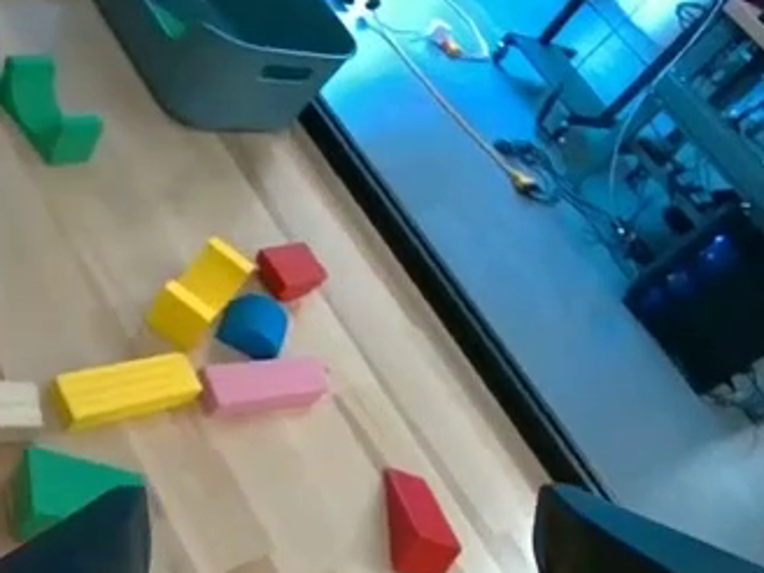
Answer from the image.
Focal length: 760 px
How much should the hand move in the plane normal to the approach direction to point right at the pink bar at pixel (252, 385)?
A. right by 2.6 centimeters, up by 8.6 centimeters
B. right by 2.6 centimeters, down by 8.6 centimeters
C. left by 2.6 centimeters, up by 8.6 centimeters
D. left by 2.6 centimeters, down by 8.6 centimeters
D
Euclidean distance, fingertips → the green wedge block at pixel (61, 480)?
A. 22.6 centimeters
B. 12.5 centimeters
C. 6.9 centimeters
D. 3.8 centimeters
A
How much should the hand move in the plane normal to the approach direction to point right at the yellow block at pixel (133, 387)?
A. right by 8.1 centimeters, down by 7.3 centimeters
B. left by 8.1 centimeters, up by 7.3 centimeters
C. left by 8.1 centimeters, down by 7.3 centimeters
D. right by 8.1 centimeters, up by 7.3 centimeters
C
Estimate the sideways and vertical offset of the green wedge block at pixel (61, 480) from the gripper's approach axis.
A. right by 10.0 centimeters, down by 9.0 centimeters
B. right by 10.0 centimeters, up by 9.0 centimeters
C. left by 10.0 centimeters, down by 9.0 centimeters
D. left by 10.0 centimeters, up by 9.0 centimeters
C
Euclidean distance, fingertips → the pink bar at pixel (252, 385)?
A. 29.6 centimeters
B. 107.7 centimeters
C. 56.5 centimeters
A
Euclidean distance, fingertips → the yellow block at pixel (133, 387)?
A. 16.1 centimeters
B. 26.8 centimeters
B
